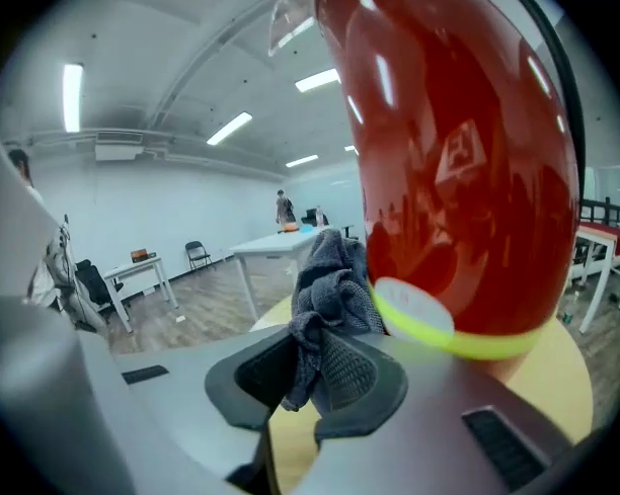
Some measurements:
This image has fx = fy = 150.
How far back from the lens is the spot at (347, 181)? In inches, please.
Estimated at 214.5 in.
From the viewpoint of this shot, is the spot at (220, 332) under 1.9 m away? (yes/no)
Yes
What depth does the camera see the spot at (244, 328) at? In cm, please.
Looks like 133.3 cm.
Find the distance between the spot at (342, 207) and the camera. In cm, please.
It's roughly 570.1 cm from the lens.
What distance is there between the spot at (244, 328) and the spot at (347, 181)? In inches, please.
~222.9 in
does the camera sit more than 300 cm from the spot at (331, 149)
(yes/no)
Yes
